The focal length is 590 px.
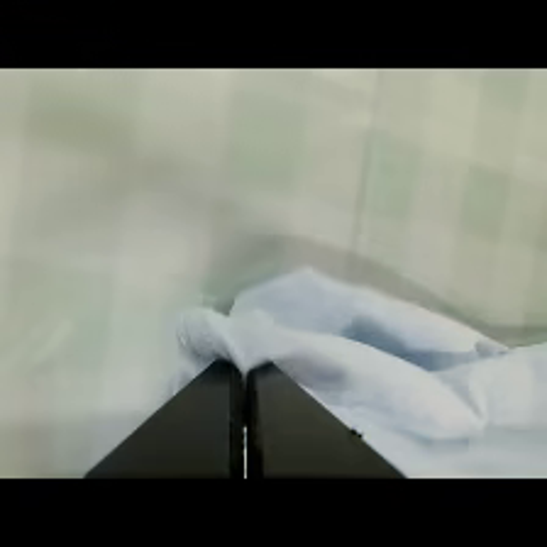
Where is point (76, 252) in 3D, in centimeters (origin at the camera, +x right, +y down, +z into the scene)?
(-6.7, -1.1, 22.1)

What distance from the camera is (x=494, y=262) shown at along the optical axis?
35.3cm

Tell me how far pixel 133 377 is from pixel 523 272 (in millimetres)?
260

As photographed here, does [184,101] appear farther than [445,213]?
No

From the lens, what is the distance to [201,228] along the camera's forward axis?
0.247m

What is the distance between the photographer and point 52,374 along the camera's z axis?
0.221 metres

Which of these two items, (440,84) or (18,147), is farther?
(440,84)

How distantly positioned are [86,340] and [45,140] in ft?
0.249

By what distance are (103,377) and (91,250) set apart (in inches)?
1.98

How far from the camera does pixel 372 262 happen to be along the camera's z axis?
0.986 feet

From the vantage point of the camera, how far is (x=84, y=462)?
230 millimetres

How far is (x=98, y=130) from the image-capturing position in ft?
0.727

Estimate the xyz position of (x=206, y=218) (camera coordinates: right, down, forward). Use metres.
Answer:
(-0.020, -0.027, 0.248)

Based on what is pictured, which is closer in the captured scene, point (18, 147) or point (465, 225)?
point (18, 147)

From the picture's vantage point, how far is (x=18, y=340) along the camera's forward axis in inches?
8.39

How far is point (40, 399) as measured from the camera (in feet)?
0.719

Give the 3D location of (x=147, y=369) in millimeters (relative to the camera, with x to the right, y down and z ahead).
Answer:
(-44, 36, 241)

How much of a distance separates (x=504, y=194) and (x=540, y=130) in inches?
2.03

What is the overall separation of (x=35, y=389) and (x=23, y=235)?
5.7 cm

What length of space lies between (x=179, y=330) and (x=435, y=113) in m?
0.183

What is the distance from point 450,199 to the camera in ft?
1.072
